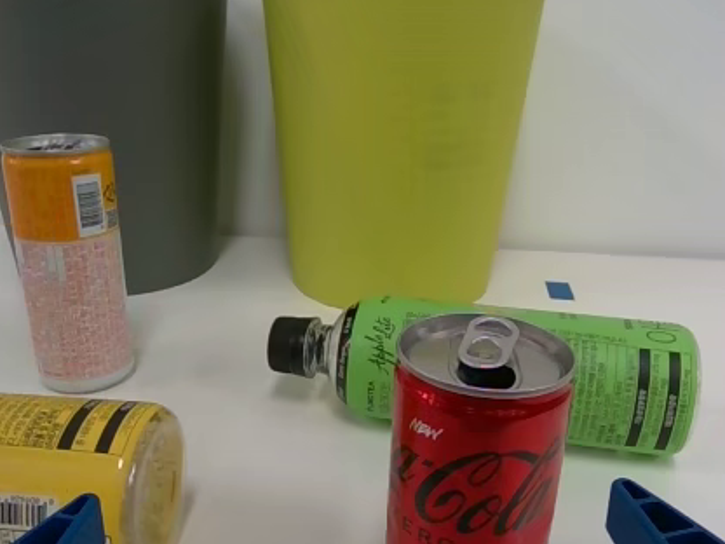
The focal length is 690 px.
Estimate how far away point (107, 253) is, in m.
0.36
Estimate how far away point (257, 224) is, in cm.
65.1
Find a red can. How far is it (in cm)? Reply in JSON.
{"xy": [480, 510], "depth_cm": 19.2}
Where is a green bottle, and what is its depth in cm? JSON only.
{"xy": [612, 380], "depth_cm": 30.7}
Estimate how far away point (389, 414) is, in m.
0.34
